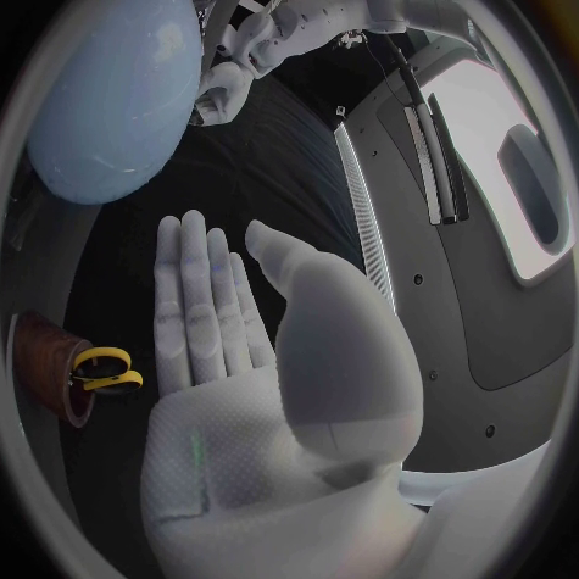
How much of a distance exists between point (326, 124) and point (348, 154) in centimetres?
93.4

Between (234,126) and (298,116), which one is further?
(298,116)

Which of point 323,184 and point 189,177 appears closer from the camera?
point 189,177

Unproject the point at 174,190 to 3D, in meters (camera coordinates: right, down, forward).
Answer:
(-0.517, -0.361, 0.581)

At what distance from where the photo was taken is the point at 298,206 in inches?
43.19

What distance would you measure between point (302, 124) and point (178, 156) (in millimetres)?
1759

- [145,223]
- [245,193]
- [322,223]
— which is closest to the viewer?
[145,223]

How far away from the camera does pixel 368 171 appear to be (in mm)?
1708

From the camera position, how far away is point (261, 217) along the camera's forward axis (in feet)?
2.81

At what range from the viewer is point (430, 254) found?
41.01 inches

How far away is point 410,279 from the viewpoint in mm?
1162

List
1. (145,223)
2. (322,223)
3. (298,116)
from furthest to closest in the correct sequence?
1. (298,116)
2. (322,223)
3. (145,223)

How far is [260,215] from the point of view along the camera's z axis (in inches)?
33.68

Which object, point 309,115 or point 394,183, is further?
point 309,115

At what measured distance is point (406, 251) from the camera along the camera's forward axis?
1.23m

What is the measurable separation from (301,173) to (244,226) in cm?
81.3

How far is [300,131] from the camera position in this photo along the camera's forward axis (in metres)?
1.59

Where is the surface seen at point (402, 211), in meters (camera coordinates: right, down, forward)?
(1.097, -0.601, 1.298)

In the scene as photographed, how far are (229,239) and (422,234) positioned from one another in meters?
1.50

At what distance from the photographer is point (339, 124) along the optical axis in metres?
2.36

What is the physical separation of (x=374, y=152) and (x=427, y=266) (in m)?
1.39

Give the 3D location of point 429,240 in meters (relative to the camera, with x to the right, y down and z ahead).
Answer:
(1.178, -0.326, 1.061)

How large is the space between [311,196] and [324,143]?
1.32 metres
